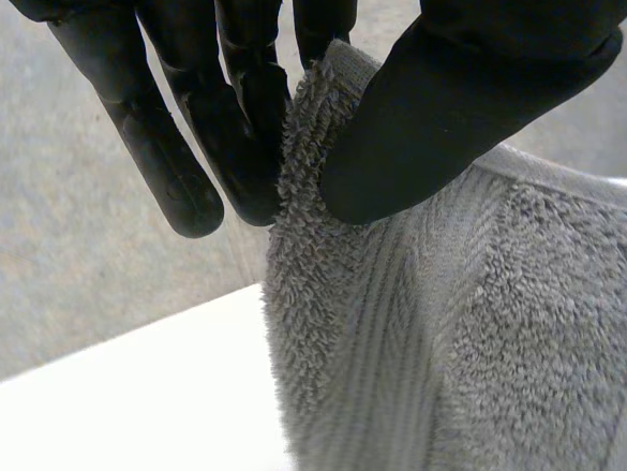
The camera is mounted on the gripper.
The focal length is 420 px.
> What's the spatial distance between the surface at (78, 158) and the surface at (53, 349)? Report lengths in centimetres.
about 28.5 centimetres
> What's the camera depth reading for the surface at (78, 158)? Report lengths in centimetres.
about 58.9 centimetres
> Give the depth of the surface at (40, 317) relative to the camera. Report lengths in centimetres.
about 60.6 centimetres
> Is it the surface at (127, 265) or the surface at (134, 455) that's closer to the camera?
the surface at (134, 455)
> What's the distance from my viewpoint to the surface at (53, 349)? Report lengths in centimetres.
about 61.9 centimetres
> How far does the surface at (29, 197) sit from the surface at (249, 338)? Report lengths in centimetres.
about 36.6 centimetres
